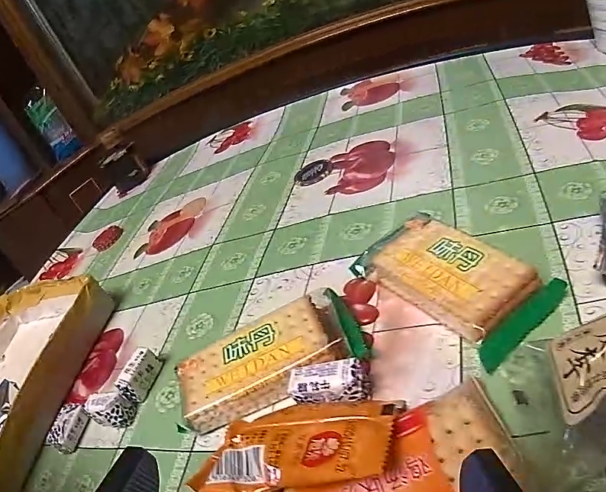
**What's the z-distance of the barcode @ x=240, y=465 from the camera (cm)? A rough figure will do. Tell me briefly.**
From the viewpoint of this photo, the barcode @ x=240, y=465 is 17 centimeters away.

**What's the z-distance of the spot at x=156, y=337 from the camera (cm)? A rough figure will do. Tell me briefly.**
From the viewpoint of this photo, the spot at x=156, y=337 is 33 centimeters away.

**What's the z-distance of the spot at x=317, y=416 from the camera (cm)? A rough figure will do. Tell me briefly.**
From the viewpoint of this photo, the spot at x=317, y=416 is 18 centimeters away.

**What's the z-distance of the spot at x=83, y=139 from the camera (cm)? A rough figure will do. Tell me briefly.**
From the viewpoint of this photo, the spot at x=83, y=139 is 146 centimeters away.

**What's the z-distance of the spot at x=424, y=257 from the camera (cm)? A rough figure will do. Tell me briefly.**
From the viewpoint of this photo, the spot at x=424, y=257 is 25 centimeters away.

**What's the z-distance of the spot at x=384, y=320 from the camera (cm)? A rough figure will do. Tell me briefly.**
From the viewpoint of this photo, the spot at x=384, y=320 is 25 centimeters away.

